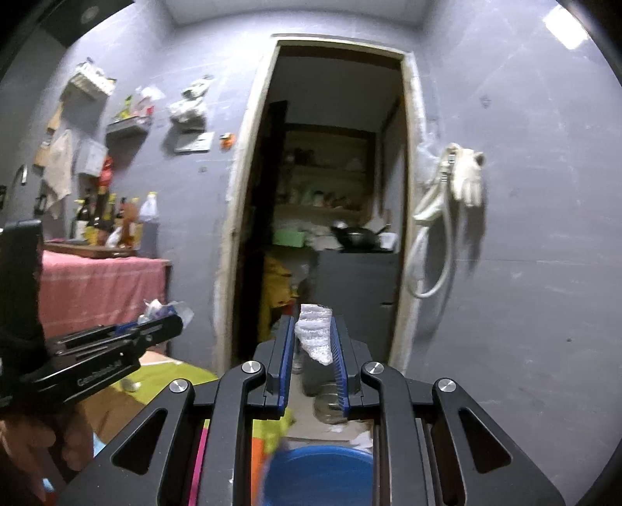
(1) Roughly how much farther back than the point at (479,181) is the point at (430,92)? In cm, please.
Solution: The distance from the camera to the point at (430,92) exceeds that to the point at (479,181) by 26.8 centimeters.
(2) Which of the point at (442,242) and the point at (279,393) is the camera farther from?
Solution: Looking at the point at (442,242) and the point at (279,393), the one further back is the point at (442,242).
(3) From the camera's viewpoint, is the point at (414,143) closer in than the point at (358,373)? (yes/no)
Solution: No
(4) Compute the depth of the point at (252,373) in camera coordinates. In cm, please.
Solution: The z-distance from the camera to the point at (252,373) is 7.2 centimeters.
